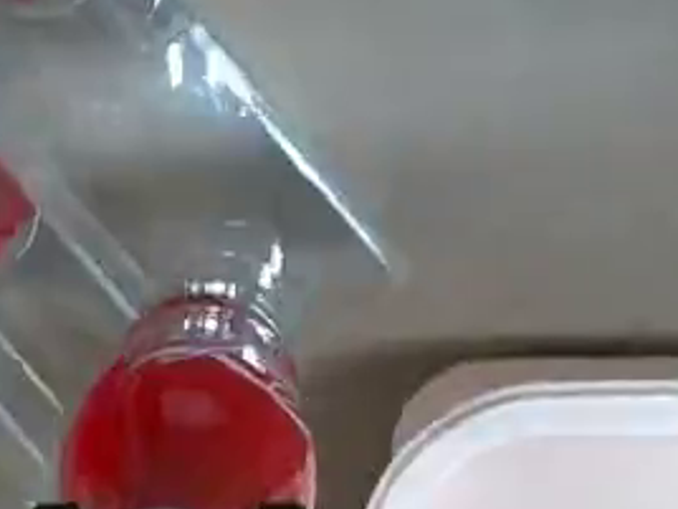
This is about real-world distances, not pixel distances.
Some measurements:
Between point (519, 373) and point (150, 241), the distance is 0.18 m.
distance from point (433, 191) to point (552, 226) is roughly 0.06 m
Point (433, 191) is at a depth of 0.45 m.
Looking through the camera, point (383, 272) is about 0.45 m away.
